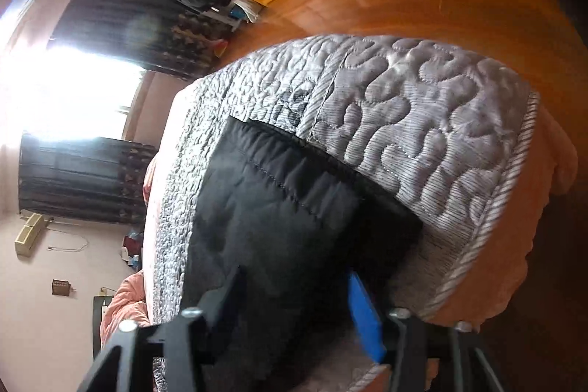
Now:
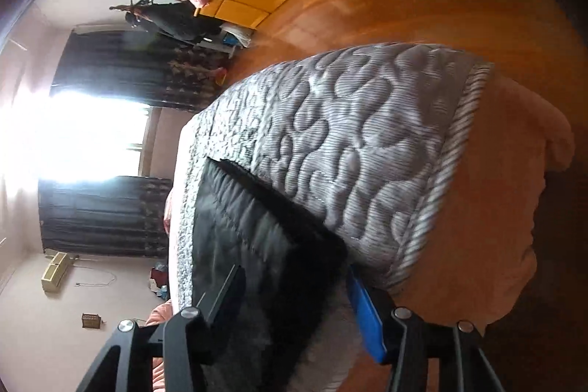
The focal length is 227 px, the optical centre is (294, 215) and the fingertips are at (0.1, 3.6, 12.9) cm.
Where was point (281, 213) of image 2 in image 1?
[344, 176]
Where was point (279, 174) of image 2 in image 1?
[339, 141]
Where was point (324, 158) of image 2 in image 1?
[404, 133]
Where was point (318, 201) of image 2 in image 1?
[390, 175]
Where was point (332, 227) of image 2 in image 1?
[406, 201]
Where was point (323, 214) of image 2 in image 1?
[396, 188]
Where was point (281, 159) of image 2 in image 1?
[344, 126]
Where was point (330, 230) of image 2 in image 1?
[404, 204]
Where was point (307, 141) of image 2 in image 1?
[382, 113]
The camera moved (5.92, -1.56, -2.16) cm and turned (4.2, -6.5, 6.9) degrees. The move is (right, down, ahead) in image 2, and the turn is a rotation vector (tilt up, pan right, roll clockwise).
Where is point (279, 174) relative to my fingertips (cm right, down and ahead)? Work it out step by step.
Match in image 1: (339, 141)
Lens distortion: small
Without the rotation = (339, 141) rotated by (-4.2, 6.5, -6.9) degrees = (357, 151)
Parallax in x = 357 - 279 = 78 px
Pixels from centre = 357 - 294 = 63 px
Depth = (focal length × move right - pixels from centre × move ahead) / parallax = (227 × 5.92 - 63 × (-2.16)) / 78 = (1343.84 - (-136.08)) / 78 = 1479.92 / 78 = 19.0 cm
Right of the camera = (x - centre x) × depth / focal length = (279 - 294) × 19.0 / 227 = -1.3 cm
Down from the camera = (y - centre y) × depth / focal length = (174 - 215) × 19.0 / 227 = -3.4 cm
Offset = (right, down, depth) - fingertips = (-1.3, -3.4, 19.0) - (0.1, 3.6, 12.9) = (-1.4, -7.0, 6.1) cm
Would the fingertips close on that exact spot? no
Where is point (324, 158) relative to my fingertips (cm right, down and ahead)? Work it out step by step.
Match in image 1: (404, 133)
Lens distortion: too large to triangulate
Estimated depth ≈ 14.1 cm
Right of the camera = (x - centre x) × depth / focal length = (324 - 294) × 14.1 / 227 = 1.9 cm
Down from the camera = (y - centre y) × depth / focal length = (158 - 215) × 14.1 / 227 = -3.5 cm
Offset = (right, down, depth) - fingertips = (1.9, -3.5, 14.1) - (0.1, 3.6, 12.9) = (1.8, -7.1, 1.2) cm
Would the fingertips close on that exact spot? no
